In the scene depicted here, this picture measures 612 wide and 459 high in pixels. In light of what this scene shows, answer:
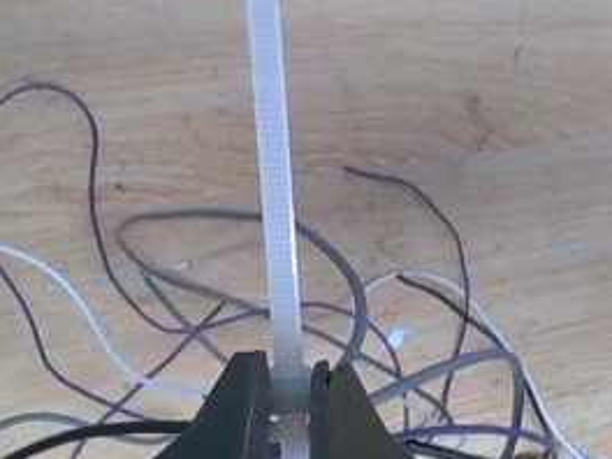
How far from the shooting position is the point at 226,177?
40.0 centimetres

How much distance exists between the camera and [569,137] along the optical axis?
1.606ft

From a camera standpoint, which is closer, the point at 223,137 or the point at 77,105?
the point at 77,105

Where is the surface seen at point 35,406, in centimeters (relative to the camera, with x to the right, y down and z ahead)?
(-10.4, 6.8, 34.5)

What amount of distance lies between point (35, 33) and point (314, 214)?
0.465 ft

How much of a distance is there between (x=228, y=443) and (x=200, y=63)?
32.2 cm

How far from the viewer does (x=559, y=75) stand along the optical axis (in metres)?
0.495

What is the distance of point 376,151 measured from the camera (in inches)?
17.17

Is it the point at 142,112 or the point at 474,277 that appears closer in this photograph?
the point at 142,112

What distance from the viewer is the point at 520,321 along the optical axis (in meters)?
0.451

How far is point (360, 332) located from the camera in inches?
16.22

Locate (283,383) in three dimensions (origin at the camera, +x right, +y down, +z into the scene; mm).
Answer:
(-3, 22, 128)

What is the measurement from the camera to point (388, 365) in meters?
0.414

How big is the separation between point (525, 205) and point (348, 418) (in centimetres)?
37.4

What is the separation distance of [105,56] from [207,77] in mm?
46

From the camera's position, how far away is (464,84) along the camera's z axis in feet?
1.533

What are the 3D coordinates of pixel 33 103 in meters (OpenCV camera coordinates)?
(-0.111, -0.051, 0.371)

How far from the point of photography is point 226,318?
0.386 m

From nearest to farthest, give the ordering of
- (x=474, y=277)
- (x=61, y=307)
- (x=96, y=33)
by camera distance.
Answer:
(x=61, y=307), (x=96, y=33), (x=474, y=277)

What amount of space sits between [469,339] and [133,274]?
6.53 inches

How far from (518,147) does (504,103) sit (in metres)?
0.024

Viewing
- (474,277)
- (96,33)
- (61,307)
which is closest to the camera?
(61,307)
